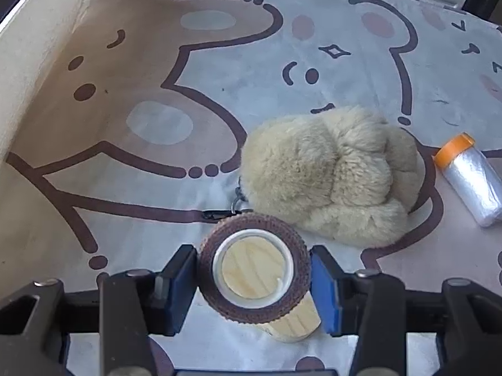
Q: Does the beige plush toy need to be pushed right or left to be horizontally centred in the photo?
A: left
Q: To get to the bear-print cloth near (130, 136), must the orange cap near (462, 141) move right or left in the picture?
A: left
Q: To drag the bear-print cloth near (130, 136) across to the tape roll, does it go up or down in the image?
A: down
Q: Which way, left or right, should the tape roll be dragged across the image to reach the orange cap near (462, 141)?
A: right
